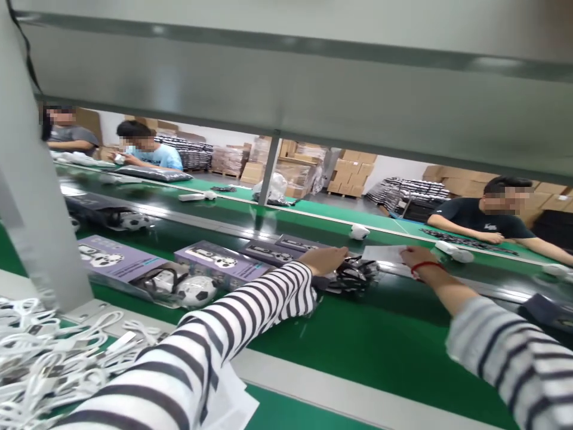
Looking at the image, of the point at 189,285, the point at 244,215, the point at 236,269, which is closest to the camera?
the point at 189,285

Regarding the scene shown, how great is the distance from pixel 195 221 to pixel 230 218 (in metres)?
0.383

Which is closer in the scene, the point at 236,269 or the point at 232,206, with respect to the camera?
the point at 236,269

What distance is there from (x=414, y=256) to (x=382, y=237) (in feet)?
1.665

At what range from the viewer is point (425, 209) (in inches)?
129.75

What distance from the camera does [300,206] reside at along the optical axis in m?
1.217

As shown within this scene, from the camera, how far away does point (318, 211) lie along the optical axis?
50.81 inches

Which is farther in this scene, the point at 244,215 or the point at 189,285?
the point at 244,215

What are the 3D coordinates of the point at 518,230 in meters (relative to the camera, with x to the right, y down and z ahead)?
(1.600, 0.137, 1.209)

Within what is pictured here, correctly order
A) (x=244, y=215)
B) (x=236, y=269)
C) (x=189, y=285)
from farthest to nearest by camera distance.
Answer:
1. (x=244, y=215)
2. (x=236, y=269)
3. (x=189, y=285)

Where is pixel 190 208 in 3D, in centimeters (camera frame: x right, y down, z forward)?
(-51.3, -4.7, 103.3)

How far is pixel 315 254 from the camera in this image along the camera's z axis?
1.298 ft

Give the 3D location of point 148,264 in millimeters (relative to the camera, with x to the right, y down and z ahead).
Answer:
(-258, 123, 367)

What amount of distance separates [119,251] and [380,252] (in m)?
0.572

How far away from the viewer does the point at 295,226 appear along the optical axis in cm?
108.4

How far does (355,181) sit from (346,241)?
16.299 feet

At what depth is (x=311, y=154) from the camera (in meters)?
5.016

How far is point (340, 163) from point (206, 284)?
5339 millimetres

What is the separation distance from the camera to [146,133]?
153.4cm

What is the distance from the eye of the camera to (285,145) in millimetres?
4118

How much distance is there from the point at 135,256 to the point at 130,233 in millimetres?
286

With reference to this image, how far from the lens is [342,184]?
522.4 centimetres

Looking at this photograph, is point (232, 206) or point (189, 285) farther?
point (232, 206)
